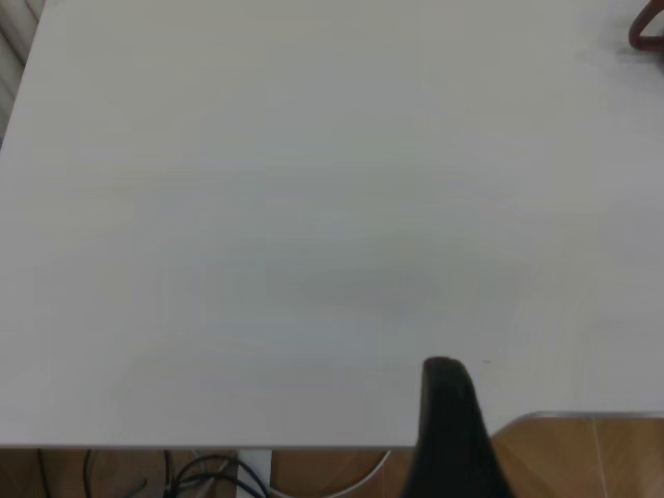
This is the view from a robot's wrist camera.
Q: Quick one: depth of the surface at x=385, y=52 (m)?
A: In camera coordinates, the surface at x=385, y=52 has a depth of 0.605 metres.
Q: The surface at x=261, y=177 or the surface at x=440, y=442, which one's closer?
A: When the surface at x=440, y=442 and the surface at x=261, y=177 are compared by distance to the camera, the closer is the surface at x=440, y=442.
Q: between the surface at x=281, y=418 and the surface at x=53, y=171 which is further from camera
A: Between the surface at x=53, y=171 and the surface at x=281, y=418, the one that lies farther from the camera is the surface at x=53, y=171.
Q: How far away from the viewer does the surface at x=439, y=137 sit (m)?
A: Relative to the camera, the surface at x=439, y=137 sits at a depth of 0.558 metres.
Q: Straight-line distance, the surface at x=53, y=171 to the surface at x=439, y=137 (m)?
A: The distance of the surface at x=53, y=171 from the surface at x=439, y=137 is about 0.340 metres.
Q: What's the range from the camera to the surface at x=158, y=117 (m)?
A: From where the picture was taken, the surface at x=158, y=117 is about 0.584 metres away.
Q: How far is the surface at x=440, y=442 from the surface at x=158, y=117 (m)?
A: Measured point to point, the surface at x=440, y=442 and the surface at x=158, y=117 are 0.545 metres apart.
